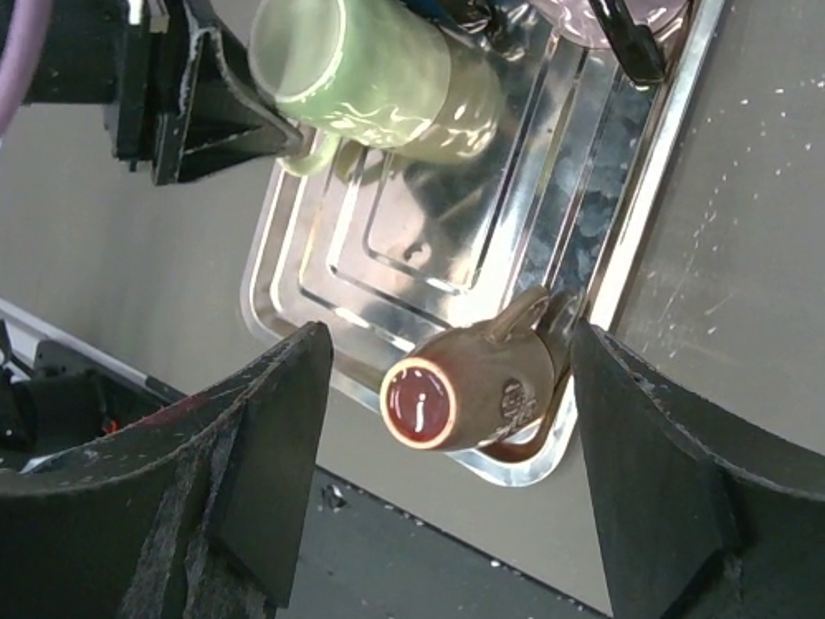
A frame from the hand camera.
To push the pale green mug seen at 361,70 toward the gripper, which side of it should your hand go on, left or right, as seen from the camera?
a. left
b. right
a
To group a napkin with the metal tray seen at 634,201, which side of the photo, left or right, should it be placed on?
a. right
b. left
a
